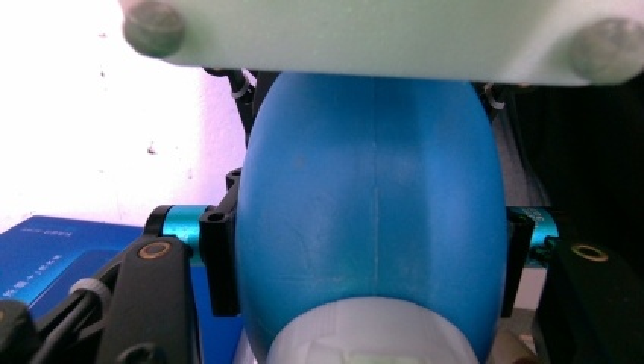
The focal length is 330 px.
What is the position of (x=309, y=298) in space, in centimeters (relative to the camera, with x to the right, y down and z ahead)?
(-0.3, 2.2, 6.4)

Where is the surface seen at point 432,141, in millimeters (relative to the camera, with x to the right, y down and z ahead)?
(22, -8, 65)

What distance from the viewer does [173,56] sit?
0.183 ft

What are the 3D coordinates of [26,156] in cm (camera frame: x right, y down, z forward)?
(-28.5, -2.4, 31.5)

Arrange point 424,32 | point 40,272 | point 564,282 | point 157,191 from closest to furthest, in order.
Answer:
point 424,32
point 564,282
point 40,272
point 157,191

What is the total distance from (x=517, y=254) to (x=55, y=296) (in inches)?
11.93

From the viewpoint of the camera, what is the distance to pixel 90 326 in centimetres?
6.4

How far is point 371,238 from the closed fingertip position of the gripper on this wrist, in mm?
50

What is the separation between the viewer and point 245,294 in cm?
7.2

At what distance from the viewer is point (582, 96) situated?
305 mm

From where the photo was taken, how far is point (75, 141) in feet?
1.010

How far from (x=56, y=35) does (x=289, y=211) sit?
1.065 ft

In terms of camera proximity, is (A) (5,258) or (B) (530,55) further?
(A) (5,258)

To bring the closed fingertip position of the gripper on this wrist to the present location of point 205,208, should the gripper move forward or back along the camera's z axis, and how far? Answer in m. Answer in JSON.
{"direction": "back", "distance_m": 0.023}

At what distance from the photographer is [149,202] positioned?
1.088ft

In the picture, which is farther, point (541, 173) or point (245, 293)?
point (541, 173)

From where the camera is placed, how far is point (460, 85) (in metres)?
0.071

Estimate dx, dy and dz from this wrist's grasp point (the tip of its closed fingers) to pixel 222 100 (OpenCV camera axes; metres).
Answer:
(-0.098, -0.080, 0.179)

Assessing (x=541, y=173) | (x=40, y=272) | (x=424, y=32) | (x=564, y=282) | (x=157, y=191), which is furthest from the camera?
(x=541, y=173)

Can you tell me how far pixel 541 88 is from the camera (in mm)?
338

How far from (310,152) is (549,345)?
6.5 cm

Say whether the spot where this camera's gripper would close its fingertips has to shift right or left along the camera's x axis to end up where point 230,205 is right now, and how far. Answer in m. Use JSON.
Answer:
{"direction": "left", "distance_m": 0.034}

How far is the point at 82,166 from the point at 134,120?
0.075m

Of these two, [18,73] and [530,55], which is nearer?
[530,55]

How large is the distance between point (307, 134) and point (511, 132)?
0.399 metres

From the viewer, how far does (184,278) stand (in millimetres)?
65

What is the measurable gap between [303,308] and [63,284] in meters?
0.282
